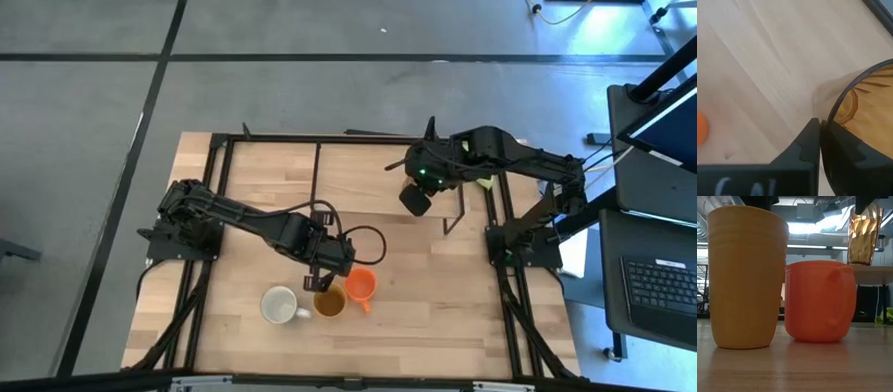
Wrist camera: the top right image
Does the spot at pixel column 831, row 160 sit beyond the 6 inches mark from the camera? no
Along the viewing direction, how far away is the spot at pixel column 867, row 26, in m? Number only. 0.258
